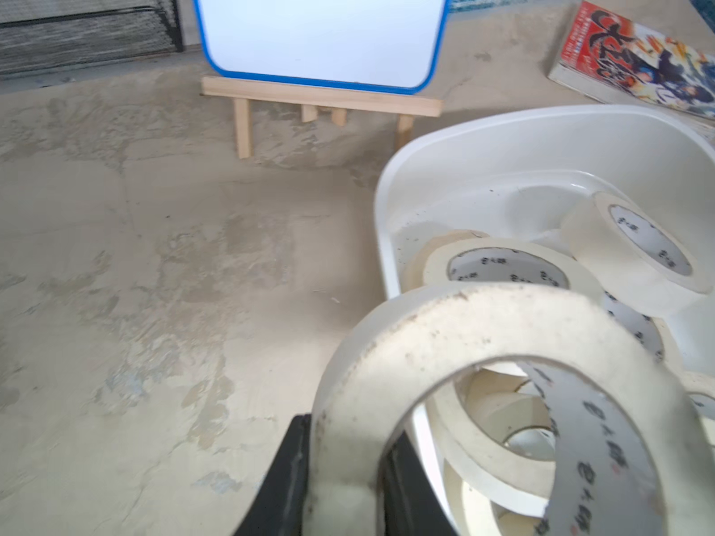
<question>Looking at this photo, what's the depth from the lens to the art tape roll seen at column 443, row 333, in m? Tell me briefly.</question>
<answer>0.075 meters from the camera.</answer>
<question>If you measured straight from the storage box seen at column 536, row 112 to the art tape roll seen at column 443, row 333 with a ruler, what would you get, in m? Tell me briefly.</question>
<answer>Approximately 0.277 meters.</answer>
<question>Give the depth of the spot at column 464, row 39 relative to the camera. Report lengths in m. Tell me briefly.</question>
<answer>Close to 0.413 meters.</answer>
